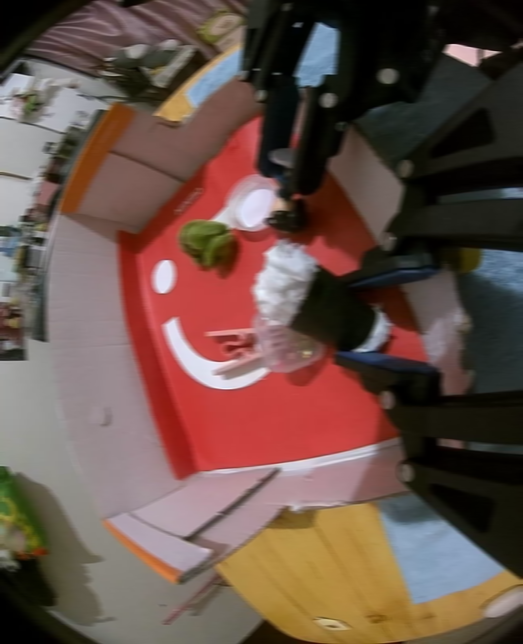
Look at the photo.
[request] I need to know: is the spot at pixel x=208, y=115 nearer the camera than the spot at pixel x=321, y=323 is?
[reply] no
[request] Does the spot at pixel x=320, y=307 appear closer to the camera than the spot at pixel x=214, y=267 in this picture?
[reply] yes
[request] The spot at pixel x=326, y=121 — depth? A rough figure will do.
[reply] 3 in
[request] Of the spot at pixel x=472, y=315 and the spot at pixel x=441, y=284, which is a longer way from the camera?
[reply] the spot at pixel x=472, y=315
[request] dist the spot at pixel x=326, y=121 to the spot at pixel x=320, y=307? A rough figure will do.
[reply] 3 in
